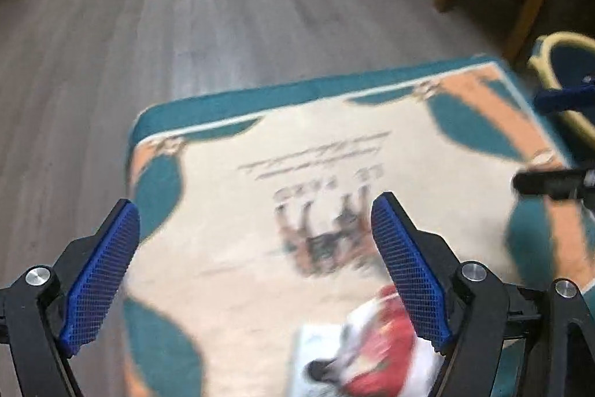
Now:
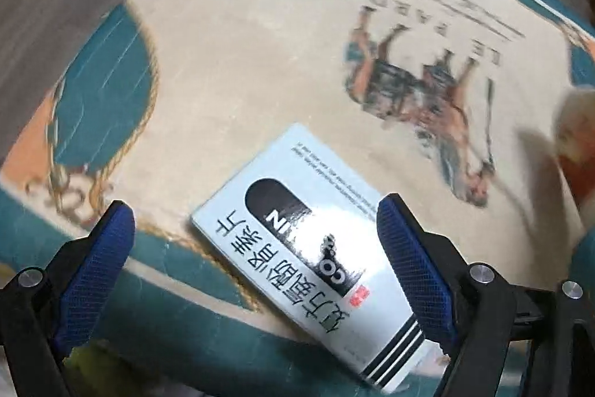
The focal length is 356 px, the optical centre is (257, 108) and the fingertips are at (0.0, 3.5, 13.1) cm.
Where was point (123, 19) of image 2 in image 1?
[141, 311]
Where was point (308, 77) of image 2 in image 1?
[273, 280]
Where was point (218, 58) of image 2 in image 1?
[217, 303]
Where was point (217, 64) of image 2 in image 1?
[219, 307]
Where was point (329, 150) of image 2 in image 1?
[314, 315]
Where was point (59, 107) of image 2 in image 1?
[149, 383]
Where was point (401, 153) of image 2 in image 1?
[353, 285]
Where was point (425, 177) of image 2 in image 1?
[376, 287]
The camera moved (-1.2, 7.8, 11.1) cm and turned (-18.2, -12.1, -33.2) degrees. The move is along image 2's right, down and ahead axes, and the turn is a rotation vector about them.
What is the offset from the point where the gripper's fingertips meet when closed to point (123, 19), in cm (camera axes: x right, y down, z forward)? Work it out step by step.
In image 1: (141, 311)
Lens distortion: too large to triangulate
Depth by eye ≈ 21.3 cm
Right of the camera ≈ -8.7 cm
Down from the camera ≈ -5.7 cm
From the fingertips = (right, down, depth) - fingertips = (-8.7, -5.7, 21.3) - (0.0, 3.5, 13.1) = (-8.7, -9.2, 8.2) cm
Between the fingers? no
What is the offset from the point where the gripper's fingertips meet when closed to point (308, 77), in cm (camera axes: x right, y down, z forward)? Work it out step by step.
In image 1: (273, 280)
Lens distortion: too large to triangulate
Depth by eye ≈ 20.5 cm
Right of the camera = (x - centre x) * depth / focal length = (308 - 257) * 20.5 / 356 = 2.9 cm
Down from the camera = (y - centre y) * depth / focal length = (77 - 108) * 20.5 / 356 = -1.8 cm
From the fingertips = (right, down, depth) - fingertips = (2.9, -1.8, 20.5) - (0.0, 3.5, 13.1) = (2.9, -5.3, 7.4) cm
Between the fingers? no
